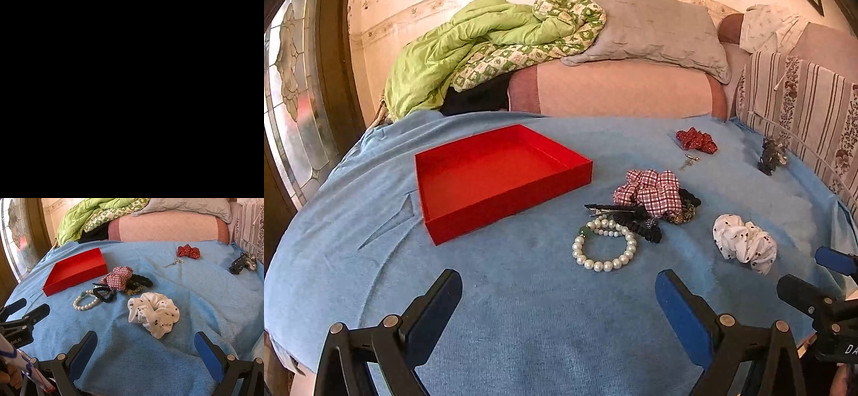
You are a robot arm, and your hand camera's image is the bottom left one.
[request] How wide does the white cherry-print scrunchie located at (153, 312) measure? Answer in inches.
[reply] 3.1
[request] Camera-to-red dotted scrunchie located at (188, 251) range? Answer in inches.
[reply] 15.0
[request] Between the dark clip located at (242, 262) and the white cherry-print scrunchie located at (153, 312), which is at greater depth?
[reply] dark clip
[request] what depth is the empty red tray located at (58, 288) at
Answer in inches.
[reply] 11.7
